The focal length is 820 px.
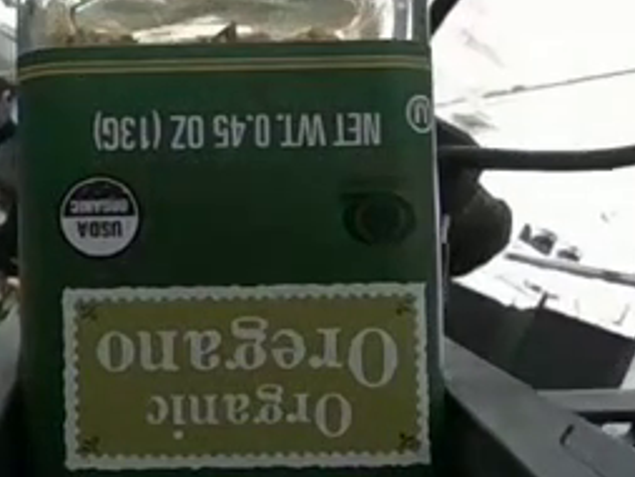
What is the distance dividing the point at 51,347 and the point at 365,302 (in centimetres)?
3.1

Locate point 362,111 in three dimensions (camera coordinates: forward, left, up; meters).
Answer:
(0.081, -0.004, 0.012)

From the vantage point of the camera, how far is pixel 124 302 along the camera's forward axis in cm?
7.6

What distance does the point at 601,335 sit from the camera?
3347 mm

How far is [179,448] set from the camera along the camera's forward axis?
3.03 inches

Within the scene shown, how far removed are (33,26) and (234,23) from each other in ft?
0.066

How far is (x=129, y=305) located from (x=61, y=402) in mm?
11

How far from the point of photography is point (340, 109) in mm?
80

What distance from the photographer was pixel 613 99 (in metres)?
4.132

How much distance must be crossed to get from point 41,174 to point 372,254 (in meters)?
0.033

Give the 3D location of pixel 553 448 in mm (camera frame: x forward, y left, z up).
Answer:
(77, -20, -18)

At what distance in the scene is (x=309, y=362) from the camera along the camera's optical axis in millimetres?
80

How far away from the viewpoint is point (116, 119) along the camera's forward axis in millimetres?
76

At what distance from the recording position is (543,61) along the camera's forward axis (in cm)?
424.6

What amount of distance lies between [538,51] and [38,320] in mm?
4300

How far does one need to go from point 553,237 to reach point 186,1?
476.1cm

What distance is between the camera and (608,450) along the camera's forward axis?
77 mm

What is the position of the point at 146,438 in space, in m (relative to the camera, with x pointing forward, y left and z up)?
(0.076, 0.016, -0.019)
